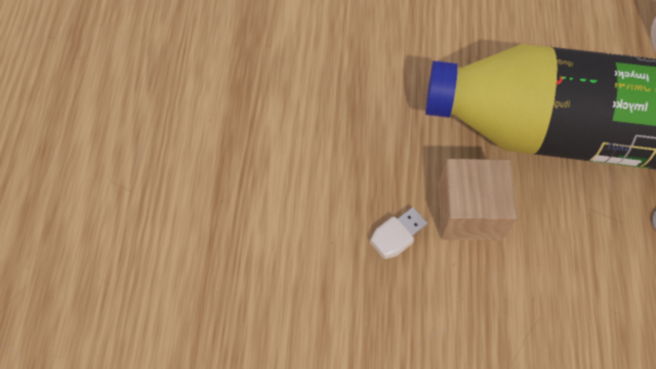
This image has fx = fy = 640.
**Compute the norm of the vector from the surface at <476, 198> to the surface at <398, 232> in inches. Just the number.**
1.8

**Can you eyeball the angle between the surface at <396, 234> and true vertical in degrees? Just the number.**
90

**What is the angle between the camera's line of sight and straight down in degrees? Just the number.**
25

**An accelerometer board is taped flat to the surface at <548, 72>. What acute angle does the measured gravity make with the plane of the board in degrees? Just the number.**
87

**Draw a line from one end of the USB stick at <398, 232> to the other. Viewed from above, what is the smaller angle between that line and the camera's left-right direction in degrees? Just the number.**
38

